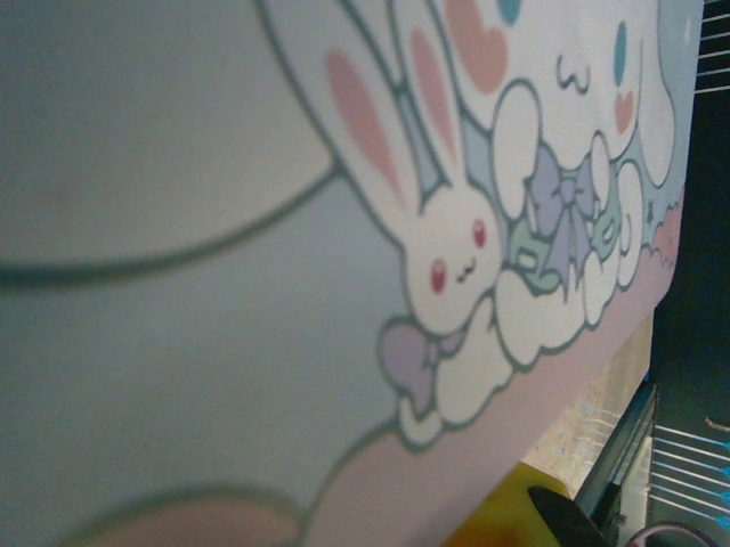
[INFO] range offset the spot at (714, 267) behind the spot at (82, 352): 20 in
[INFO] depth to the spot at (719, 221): 20 in
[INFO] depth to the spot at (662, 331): 22 in
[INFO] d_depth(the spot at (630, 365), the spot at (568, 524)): 15 in
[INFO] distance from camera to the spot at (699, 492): 23 in
